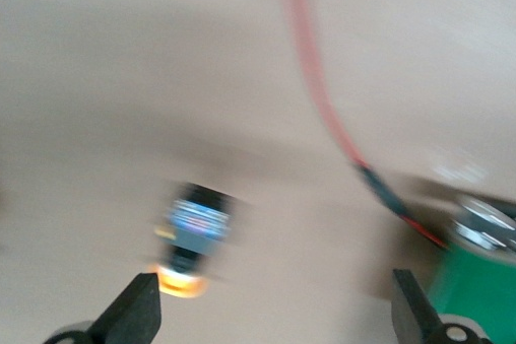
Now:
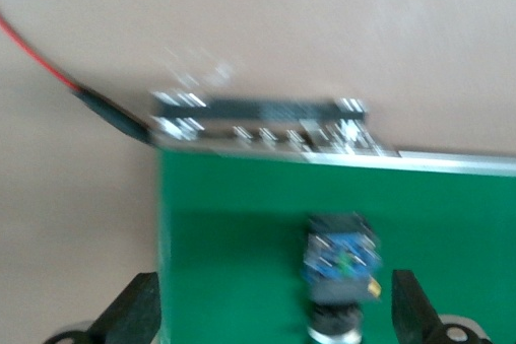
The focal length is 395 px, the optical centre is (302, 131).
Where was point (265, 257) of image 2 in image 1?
[502, 342]
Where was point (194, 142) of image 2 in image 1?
[490, 252]
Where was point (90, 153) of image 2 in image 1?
[348, 213]
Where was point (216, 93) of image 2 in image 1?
[464, 187]
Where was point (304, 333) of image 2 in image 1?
out of view
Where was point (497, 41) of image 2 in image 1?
out of view
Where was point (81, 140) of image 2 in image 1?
[345, 202]
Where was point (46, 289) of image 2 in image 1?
[273, 307]
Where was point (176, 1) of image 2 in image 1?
[461, 111]
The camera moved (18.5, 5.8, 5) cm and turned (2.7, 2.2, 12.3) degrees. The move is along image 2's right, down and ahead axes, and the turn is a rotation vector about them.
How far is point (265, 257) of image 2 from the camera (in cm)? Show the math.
Same point in image 1: (502, 342)
Lens distortion: small
Corrected for the turn = (502, 342) rotated by (-2.7, -2.2, -12.3) degrees = (530, 315)
Shift in x = 530 − 265 = 265 px
Pixels from centre = 530 − 302 = 228 px
Depth = (focal length × move right − pixels from centre × move ahead) / shift = (395 × 18.5 − 228 × 5) / 265 = (7307.5 − 1140) / 265 = 6167.5 / 265 = 23.3 cm
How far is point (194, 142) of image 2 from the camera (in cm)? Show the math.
Same point in image 1: (490, 252)
Lens distortion: small
Corrected for the turn = (490, 252) rotated by (-2.7, -2.2, -12.3) degrees = (497, 229)
Shift in x = 497 − 194 = 303 px
Pixels from centre = 497 − 302 = 195 px
Depth = (focal length × move right − pixels from centre × move ahead) / shift = (395 × 18.5 − 195 × 5) / 303 = (7307.5 − 975) / 303 = 6332.5 / 303 = 20.9 cm
